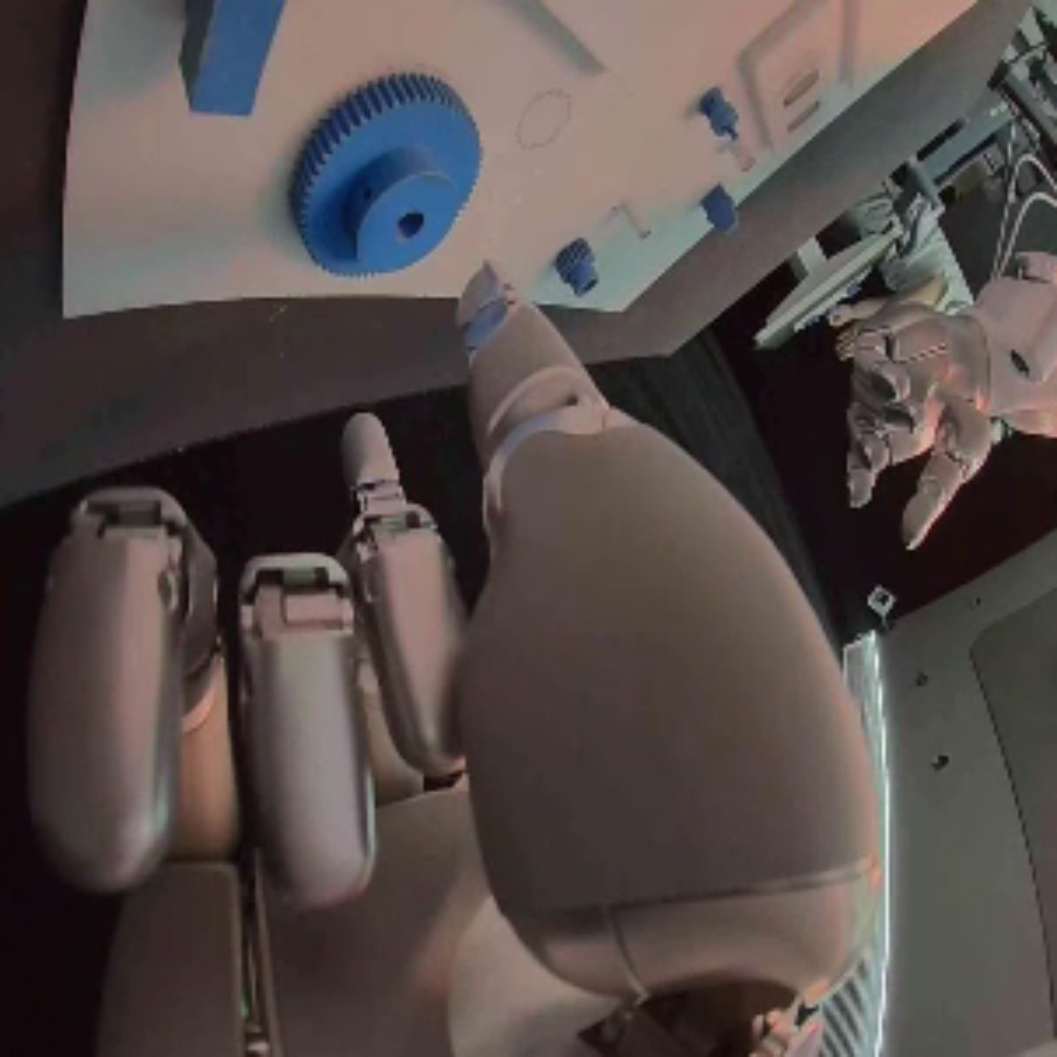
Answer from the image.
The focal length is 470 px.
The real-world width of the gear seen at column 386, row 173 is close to 0.06 m.
